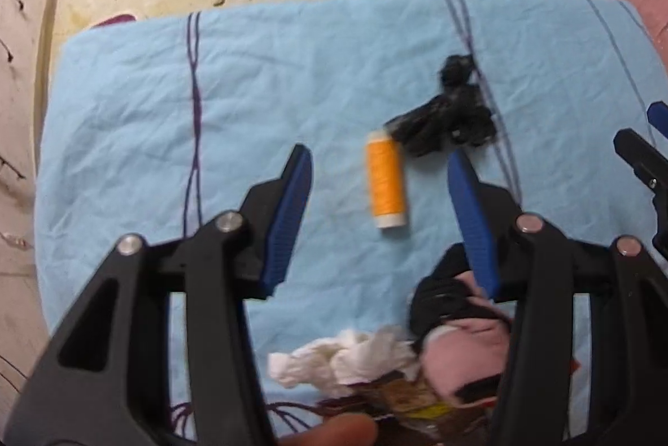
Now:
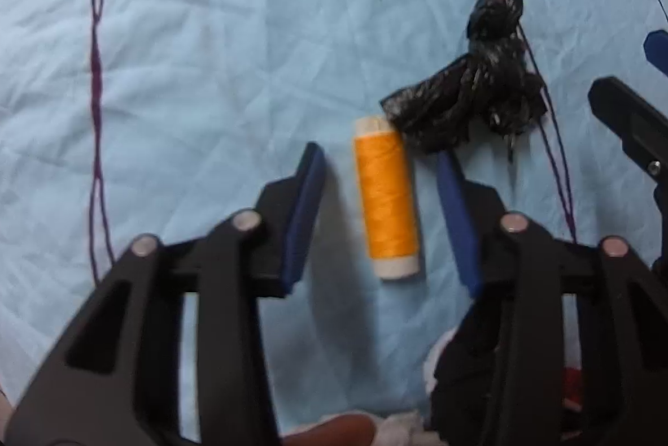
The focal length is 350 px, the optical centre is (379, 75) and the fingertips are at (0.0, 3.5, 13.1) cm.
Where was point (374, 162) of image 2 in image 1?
[378, 157]
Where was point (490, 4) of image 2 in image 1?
[452, 63]
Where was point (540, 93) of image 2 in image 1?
[491, 120]
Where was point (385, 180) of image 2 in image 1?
[384, 167]
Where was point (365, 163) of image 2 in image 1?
[373, 158]
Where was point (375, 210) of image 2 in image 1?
[377, 186]
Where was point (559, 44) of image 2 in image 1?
[513, 87]
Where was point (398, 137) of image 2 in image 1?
[394, 143]
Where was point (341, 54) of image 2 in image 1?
[360, 94]
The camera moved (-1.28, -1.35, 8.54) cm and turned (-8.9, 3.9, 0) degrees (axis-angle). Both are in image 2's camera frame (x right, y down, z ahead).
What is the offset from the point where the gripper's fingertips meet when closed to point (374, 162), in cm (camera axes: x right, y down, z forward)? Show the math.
Match in image 1: (378, 157)
Lens distortion: small
Corrected for the turn = (378, 157) rotated by (8.9, -3.9, 0) degrees = (354, 101)
Parallax in y = 101 - 162 = -61 px
Pixels from centre = 101 - 75 = 26 px
Depth = (focal length * move down - pixels from centre * move ahead) / parallax = (350 * (-1.35) - 26 * 8.54) / (-61) = (-472.5 - 222.04) / (-61) = -694.54 / (-61) = 11.4 cm
Right of the camera = (x - centre x) * depth / focal length = (374 - 379) * 11.4 / 350 = -0.2 cm
Down from the camera = (y - centre y) * depth / focal length = (162 - 75) * 11.4 / 350 = 2.8 cm
Offset = (right, down, depth) - fingertips = (-0.2, 2.8, 11.4) - (0.0, 3.5, 13.1) = (-0.2, -0.7, -1.7) cm
Between the fingers? yes
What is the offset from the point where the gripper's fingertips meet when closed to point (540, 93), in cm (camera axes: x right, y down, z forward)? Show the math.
Match in image 1: (491, 120)
Lens distortion: small
Corrected for the turn = (491, 120) rotated by (8.9, -3.9, 0) degrees = (464, 65)
Parallax in x = 464 - 540 = -76 px
Pixels from centre = 464 - 379 = 85 px
Depth = (focal length * move right - pixels from centre * move ahead) / parallax = (350 * (-1.28) - 85 * 8.54) / (-76) = (-448 - 725.9) / (-76) = -1173.9 / (-76) = 15.4 cm
Right of the camera ~ 7.7 cm
Down from the camera ~ 0.9 cm
Offset = (right, down, depth) - fingertips = (7.7, 0.9, 15.4) - (0.0, 3.5, 13.1) = (7.7, -2.6, 2.3) cm
Between the fingers? no
